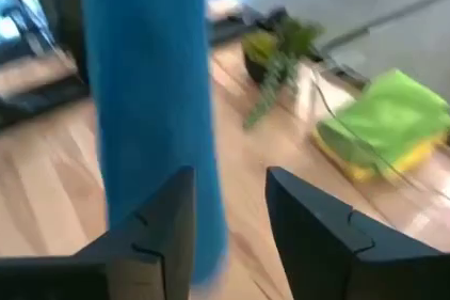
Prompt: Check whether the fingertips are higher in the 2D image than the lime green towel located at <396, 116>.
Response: no

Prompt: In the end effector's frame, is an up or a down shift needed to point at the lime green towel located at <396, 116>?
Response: down

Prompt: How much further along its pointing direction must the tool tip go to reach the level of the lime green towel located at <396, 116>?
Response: 12.8 in

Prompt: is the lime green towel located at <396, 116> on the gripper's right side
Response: yes

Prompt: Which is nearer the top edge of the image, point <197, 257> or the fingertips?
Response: the fingertips

